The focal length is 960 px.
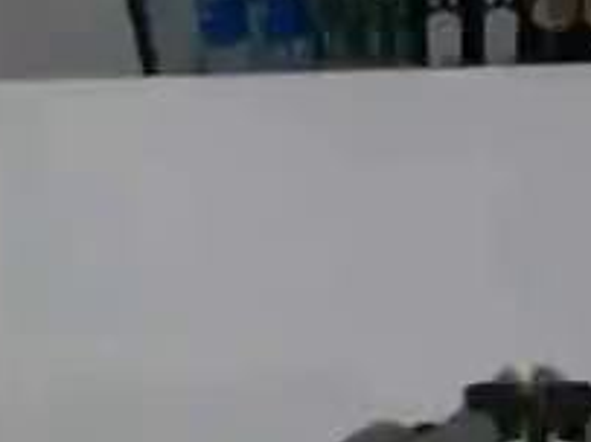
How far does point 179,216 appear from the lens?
1.316 feet

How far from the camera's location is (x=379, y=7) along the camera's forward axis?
1231 millimetres

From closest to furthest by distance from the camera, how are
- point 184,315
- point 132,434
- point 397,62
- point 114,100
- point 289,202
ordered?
point 132,434 → point 184,315 → point 289,202 → point 114,100 → point 397,62

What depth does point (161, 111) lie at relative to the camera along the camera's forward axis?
47.3cm

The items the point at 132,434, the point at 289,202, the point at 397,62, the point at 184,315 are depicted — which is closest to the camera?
the point at 132,434

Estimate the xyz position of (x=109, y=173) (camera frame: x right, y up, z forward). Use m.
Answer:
(-0.078, 0.021, 0.434)

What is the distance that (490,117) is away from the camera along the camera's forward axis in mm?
433

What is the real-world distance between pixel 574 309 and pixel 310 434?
0.332 ft

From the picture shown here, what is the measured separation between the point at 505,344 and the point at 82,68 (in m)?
1.820

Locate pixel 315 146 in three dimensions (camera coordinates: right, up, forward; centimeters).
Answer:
(1.0, 3.3, 43.3)

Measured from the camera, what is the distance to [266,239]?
1.251ft

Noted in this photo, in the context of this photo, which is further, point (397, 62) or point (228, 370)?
point (397, 62)

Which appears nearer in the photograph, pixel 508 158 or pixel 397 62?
pixel 508 158

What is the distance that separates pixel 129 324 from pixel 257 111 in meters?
0.146

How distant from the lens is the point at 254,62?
1302 mm

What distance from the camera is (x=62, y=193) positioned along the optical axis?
425 mm

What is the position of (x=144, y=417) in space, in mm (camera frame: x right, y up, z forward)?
(-45, -60, 315)

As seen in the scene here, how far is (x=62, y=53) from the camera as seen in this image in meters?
2.017

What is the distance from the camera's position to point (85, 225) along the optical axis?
40.3 centimetres

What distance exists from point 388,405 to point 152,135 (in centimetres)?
20.3

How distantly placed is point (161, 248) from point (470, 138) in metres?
0.141

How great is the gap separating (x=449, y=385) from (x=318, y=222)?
0.103 m
